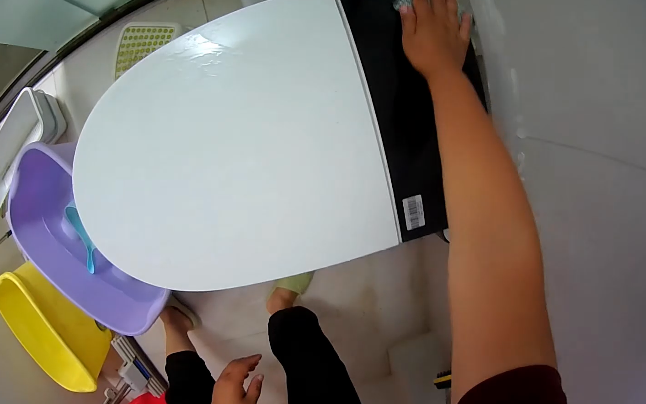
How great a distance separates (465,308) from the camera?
18.2 cm

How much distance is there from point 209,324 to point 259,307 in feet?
0.786

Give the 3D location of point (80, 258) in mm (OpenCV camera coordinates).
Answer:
(-712, 153, 589)

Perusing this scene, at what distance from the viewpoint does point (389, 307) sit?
3.273ft

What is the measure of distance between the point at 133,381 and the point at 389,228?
1159mm

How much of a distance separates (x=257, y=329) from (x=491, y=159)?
3.119 ft

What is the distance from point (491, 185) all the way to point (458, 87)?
4.58 inches

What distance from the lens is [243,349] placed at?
3.254ft

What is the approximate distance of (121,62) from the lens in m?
0.515

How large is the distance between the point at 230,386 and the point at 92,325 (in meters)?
0.819

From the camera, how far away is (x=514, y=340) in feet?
0.460

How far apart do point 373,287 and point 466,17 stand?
890 millimetres

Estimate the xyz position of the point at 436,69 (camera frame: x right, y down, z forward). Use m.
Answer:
(0.128, -0.151, 0.277)

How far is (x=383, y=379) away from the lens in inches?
42.39

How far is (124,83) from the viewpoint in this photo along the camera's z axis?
0.294m

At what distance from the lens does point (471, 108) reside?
0.838 feet

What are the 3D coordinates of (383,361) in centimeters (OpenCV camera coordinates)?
(26.7, 67.9, 105.2)

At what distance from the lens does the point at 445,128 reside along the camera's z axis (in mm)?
271
